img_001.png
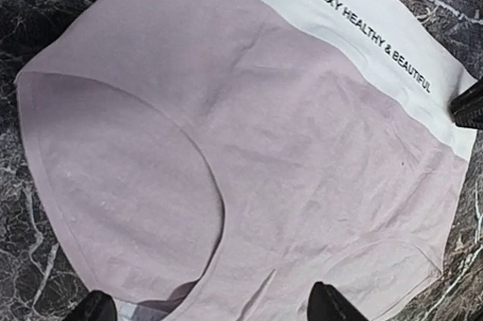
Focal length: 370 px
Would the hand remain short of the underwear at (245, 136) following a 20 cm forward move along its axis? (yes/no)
no
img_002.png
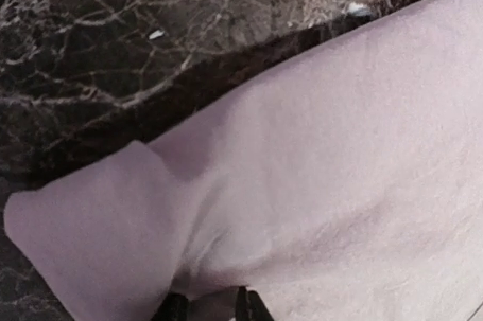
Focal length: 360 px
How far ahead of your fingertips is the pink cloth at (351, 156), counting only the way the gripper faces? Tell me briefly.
Roughly 1.7 cm ahead of the tips.
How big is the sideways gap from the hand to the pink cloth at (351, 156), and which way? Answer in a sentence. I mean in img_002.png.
That's 3.7 cm to the right.
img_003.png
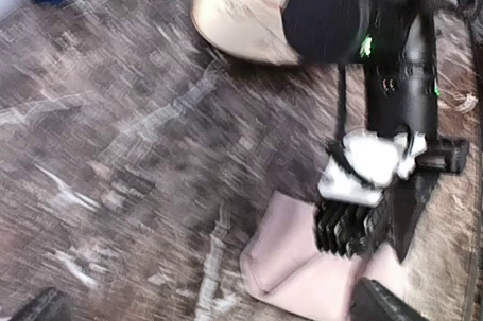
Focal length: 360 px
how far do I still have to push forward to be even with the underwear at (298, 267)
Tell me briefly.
About 13.4 cm.
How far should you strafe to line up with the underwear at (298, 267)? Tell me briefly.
Roughly 7.3 cm to the right for the underwear at (298, 267).
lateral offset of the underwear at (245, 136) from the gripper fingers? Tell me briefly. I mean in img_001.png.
2.0 cm to the right or so.
